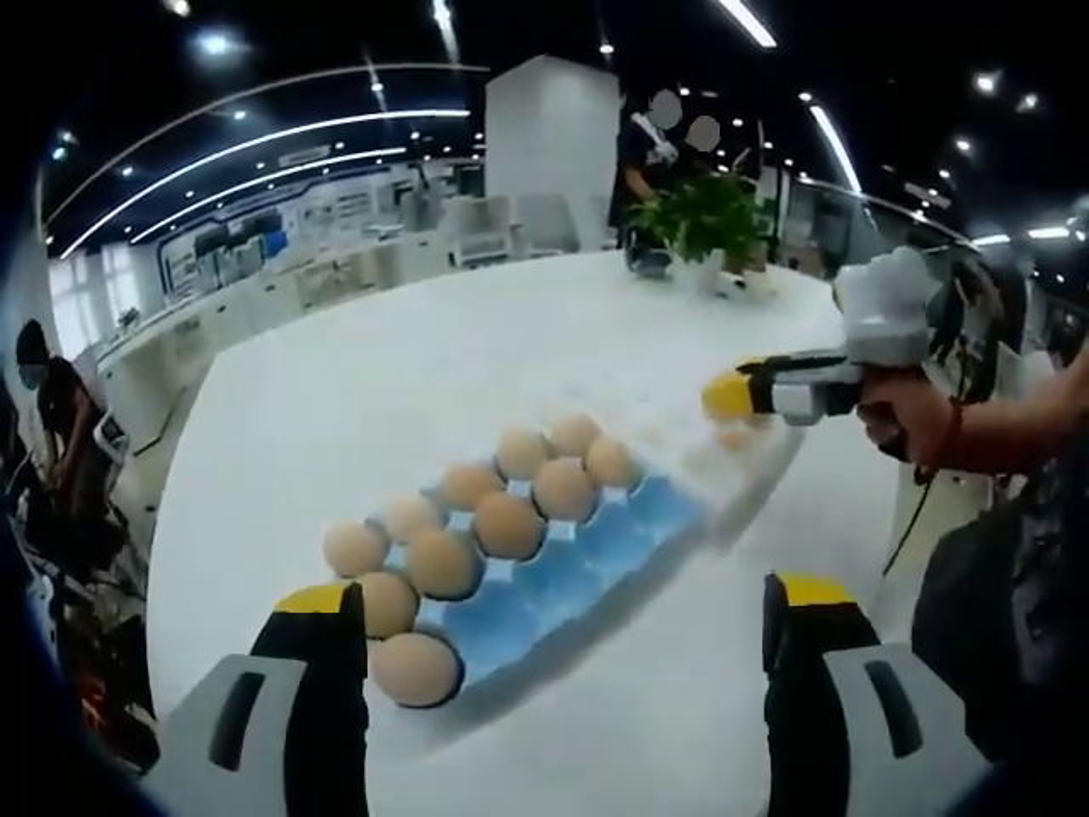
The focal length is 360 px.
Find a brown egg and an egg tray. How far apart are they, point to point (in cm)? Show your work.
Brown egg: at (507, 526), depth ≈ 21.3 cm
Egg tray: at (519, 603), depth ≈ 18.7 cm
Gap across the image ≈ 4.1 cm
Depth gap = 21.3 - 18.7 = 2.6 cm
Straight-line distance = sqrt(gap across the image^2 + depth gap^2) = sqrt(4.1^2 + 2.6^2) = 4.9 cm
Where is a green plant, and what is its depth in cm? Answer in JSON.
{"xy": [705, 217], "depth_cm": 72.1}
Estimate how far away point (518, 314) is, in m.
0.688
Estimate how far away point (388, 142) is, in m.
4.197
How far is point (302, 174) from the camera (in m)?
3.769
